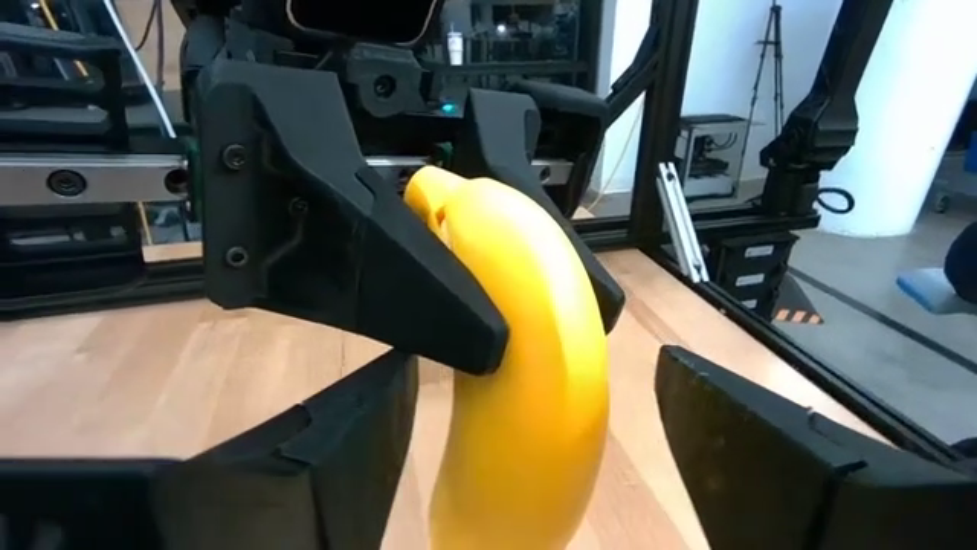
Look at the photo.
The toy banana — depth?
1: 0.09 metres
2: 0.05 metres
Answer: 1
